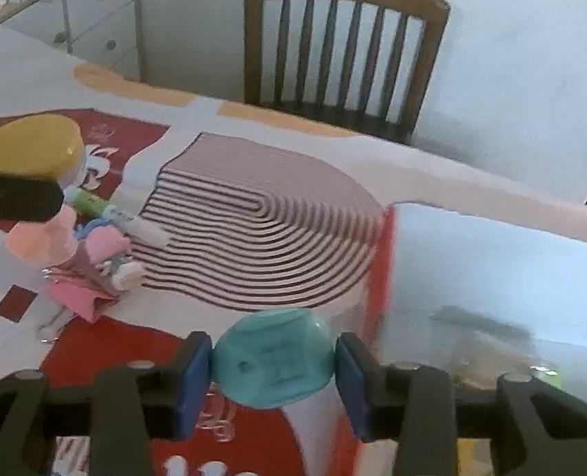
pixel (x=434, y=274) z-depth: 36.6 cm
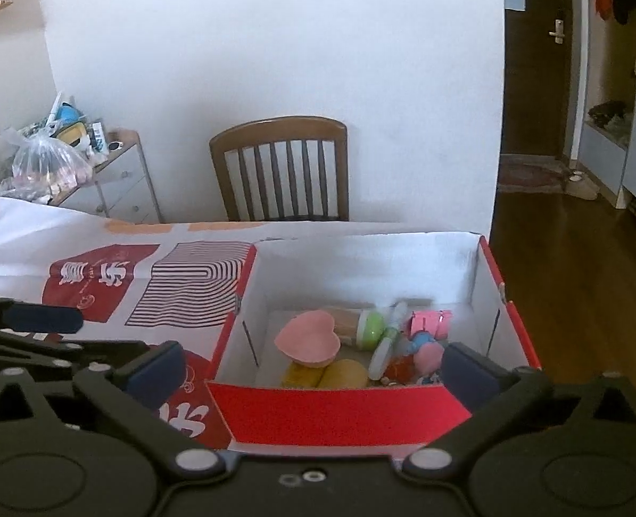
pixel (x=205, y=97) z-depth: 122.6 cm
